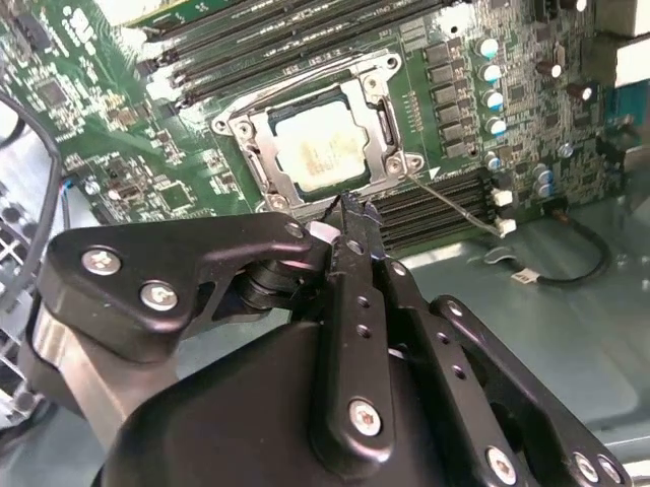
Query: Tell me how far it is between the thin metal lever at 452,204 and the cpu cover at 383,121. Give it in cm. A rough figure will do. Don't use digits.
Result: Seven centimetres
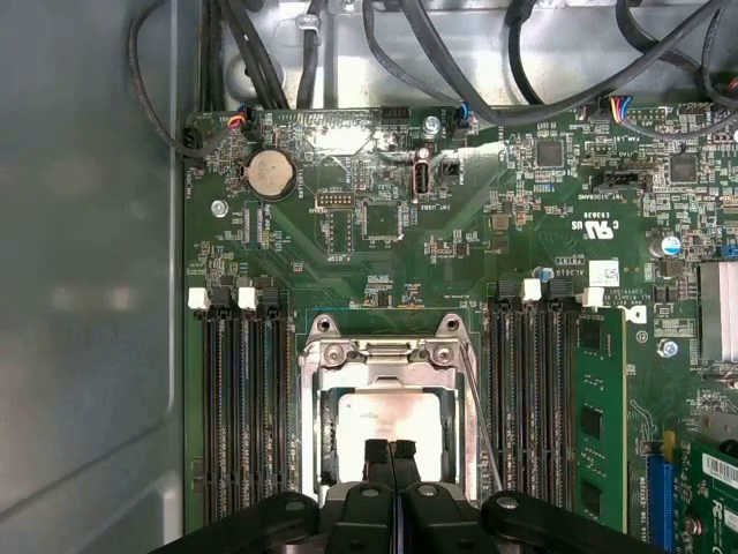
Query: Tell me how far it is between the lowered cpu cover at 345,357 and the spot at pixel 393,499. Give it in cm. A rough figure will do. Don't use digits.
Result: Nine centimetres
